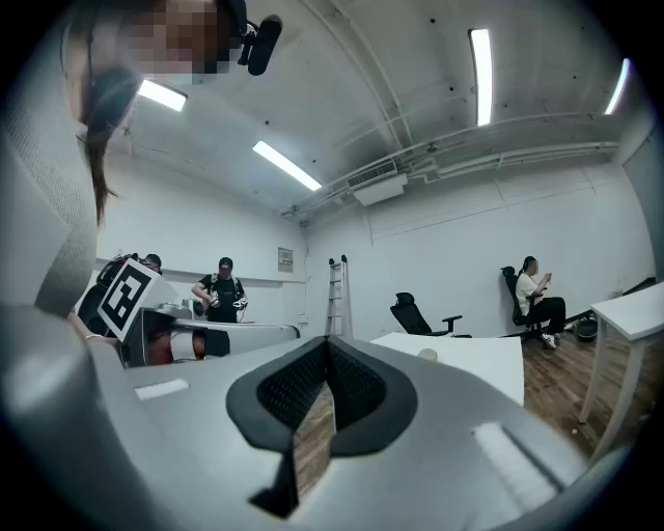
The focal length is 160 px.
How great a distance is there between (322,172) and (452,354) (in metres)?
3.141

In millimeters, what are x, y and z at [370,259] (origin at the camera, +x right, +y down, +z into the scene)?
(810, 6, 2981)

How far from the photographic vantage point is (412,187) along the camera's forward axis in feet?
8.823

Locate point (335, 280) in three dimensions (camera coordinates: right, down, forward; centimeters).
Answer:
(13.1, 43.6, 320.0)

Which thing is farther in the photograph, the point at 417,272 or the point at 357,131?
the point at 417,272

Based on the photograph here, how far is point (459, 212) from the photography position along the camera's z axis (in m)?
2.140

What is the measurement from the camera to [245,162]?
7.172 feet

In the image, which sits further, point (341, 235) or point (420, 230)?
point (341, 235)

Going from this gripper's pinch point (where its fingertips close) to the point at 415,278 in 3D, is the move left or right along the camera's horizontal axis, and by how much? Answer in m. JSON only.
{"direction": "right", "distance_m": 1.473}

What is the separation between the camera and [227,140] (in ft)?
5.685

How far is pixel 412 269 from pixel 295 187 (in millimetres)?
2706

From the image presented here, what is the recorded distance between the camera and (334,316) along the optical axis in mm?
2966

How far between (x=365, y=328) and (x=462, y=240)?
228.7cm

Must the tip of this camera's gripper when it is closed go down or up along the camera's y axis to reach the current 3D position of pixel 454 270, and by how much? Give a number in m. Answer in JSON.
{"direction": "down", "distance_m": 0.118}

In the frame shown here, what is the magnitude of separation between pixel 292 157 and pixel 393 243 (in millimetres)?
2359

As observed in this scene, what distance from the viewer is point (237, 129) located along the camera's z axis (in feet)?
5.323

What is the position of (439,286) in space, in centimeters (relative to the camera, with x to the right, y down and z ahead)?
(177.8, 44.2, 220.4)

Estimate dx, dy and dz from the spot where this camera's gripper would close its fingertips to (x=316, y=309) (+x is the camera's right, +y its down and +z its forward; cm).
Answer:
(-27.4, 108.9, 334.6)

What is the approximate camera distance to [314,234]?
3.902m

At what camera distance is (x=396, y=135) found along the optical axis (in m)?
1.846

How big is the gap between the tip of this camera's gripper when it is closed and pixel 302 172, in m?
2.369

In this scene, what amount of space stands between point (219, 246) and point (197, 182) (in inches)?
48.14

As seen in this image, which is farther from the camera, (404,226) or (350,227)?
(350,227)

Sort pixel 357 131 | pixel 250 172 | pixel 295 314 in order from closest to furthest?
pixel 357 131 < pixel 250 172 < pixel 295 314

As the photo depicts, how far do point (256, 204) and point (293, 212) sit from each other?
80.3cm

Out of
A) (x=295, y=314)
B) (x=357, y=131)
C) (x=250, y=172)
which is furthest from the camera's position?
(x=295, y=314)

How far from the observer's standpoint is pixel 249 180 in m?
2.568
